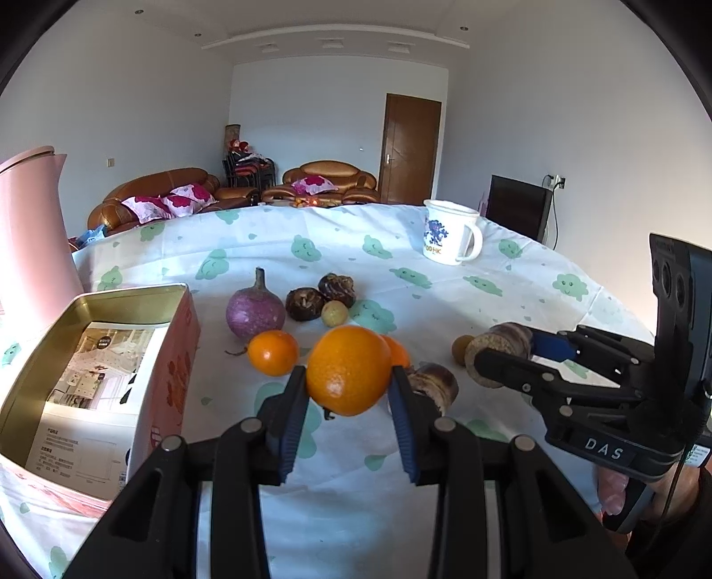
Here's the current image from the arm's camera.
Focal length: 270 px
width (the orange) = 3.5 cm
the cloth camera depth = 36.0 cm
the root located at (255, 312)–the tin located at (179, 357) distance = 7.0 cm
